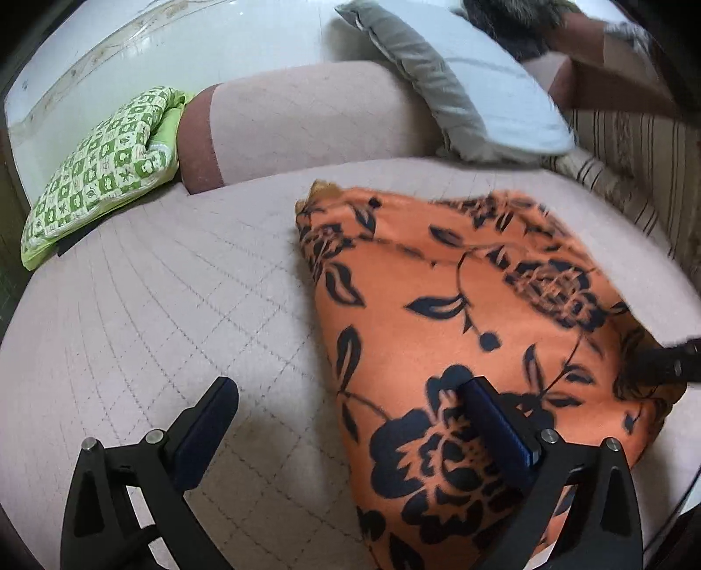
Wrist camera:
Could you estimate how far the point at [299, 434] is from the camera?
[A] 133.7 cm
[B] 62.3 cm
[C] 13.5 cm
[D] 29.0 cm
C
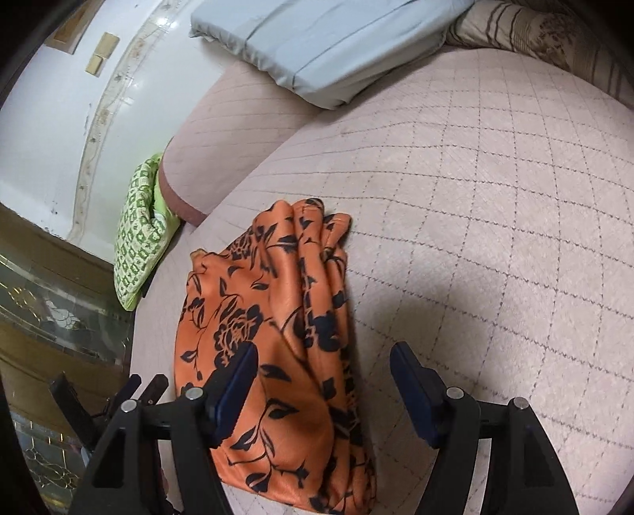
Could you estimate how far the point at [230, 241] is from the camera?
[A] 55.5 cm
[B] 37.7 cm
B
